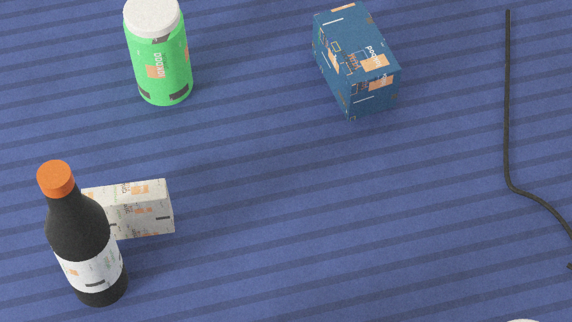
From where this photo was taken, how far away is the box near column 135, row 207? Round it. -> 95 cm
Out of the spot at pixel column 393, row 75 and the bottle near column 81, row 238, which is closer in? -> the bottle near column 81, row 238
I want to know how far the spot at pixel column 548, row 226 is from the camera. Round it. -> 101 cm
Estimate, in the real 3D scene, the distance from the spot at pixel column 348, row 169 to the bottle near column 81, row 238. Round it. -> 35 cm
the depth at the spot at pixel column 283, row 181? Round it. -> 104 cm
